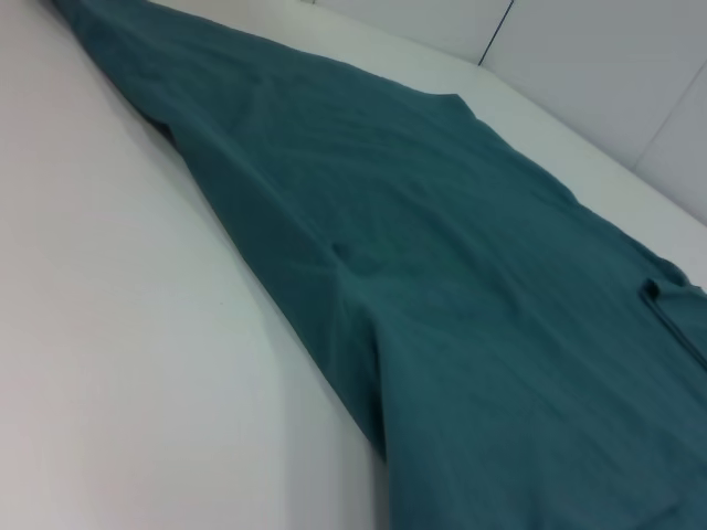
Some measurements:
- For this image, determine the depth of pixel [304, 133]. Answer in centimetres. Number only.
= 53
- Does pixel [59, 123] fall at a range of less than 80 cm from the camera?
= yes
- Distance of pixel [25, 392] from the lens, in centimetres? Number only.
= 22
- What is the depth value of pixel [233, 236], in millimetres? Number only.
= 350
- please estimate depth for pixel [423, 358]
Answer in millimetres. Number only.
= 326
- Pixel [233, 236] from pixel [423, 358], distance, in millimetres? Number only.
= 116
